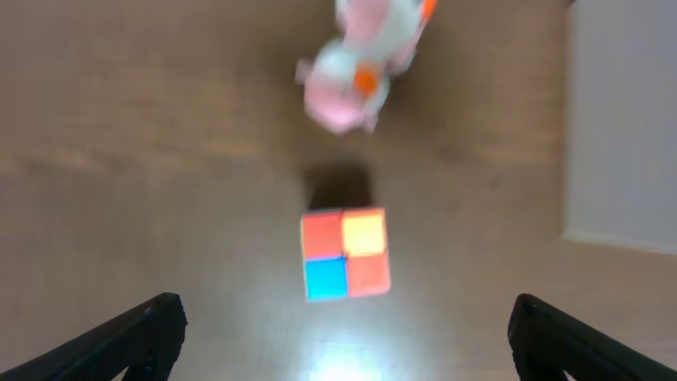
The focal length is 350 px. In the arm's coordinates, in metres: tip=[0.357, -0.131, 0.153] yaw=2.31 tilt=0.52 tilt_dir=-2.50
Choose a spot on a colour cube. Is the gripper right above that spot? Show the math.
Colour cube: at (344, 239)
Where the gripper would land: (328, 259)
Gap right in the image ≈ 0.009 m
Gap up in the image ≈ 0.012 m
Image right, in the arm's axes = (cos(yaw), sin(yaw)) = (cos(2.31), sin(2.31)) = (-0.674, 0.739)
Image up, in the arm's axes = (-sin(yaw), cos(yaw)) = (-0.739, -0.674)
Move = gap right × image right + gap up × image up = 0.009 × (-0.674, 0.739) + 0.012 × (-0.739, -0.674) = (-0.015, -0.001) m
New position = tip + move = (0.357, -0.131) + (-0.015, -0.001) = (0.342, -0.132) m
Distance to move = √((-0.015)² + (-0.001)²) = 0.015 m
Lined up (within 0.02 m)? 0.015 < 0.02, so yes
